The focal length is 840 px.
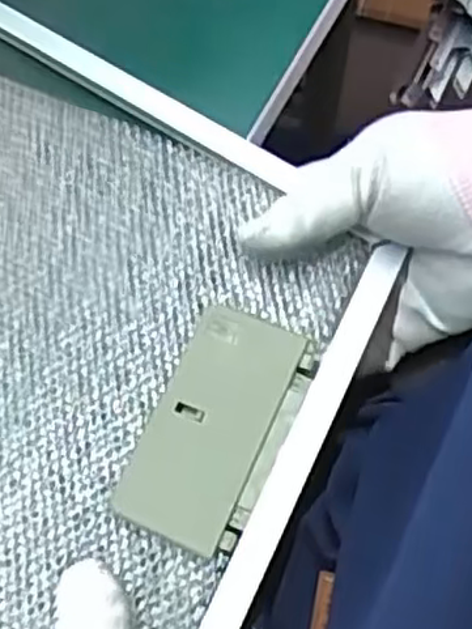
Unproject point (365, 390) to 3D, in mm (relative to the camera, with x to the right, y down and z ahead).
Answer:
(50, 29, 334)

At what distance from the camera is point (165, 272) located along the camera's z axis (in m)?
0.329

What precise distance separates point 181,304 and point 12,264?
0.071 meters

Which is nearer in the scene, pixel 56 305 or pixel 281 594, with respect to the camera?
pixel 281 594

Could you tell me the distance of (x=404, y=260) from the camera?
316 mm

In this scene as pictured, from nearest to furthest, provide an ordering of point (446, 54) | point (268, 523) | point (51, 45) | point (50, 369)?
1. point (268, 523)
2. point (50, 369)
3. point (51, 45)
4. point (446, 54)

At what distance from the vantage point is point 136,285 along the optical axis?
1.073 feet

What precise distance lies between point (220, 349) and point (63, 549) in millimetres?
89

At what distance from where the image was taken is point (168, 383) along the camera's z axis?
0.310m

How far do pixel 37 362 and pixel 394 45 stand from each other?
114.8 centimetres

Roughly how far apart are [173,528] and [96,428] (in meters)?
0.047

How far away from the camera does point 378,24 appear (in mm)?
1301

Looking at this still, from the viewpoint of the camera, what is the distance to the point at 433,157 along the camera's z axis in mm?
302

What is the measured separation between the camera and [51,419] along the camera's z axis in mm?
308

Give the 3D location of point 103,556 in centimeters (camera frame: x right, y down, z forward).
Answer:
(-4.5, 8.3, 28.9)

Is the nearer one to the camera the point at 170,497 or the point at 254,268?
the point at 170,497

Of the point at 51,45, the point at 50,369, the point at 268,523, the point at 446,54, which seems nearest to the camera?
the point at 268,523

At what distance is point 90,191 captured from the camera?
1.128ft

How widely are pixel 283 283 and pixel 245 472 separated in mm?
75

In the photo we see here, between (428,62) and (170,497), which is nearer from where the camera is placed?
(170,497)

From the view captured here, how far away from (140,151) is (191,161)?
0.073 feet

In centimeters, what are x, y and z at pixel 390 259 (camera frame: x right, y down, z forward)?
(5.8, -2.1, 31.9)

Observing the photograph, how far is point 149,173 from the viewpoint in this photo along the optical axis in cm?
34.5
